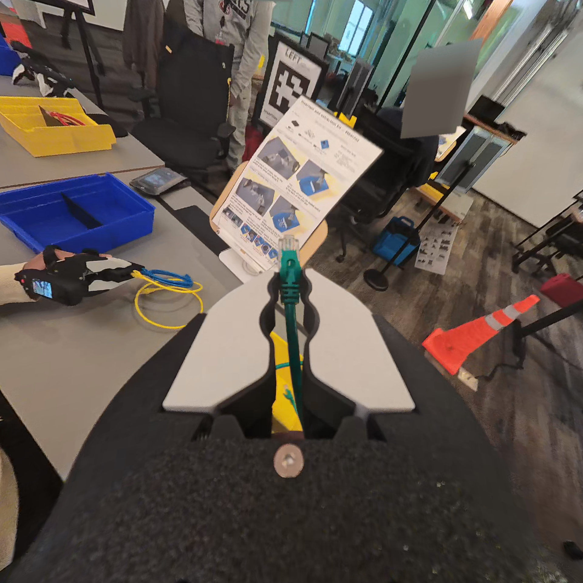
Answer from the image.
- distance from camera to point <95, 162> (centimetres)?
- About 95.5 cm.
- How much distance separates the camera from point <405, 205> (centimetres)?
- 358.6 cm or so.
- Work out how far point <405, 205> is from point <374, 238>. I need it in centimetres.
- I get 134.2 cm.
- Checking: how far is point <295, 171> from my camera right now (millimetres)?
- Estimated at 666 mm.
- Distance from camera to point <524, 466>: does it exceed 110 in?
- nope
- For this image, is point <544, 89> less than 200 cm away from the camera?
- nope
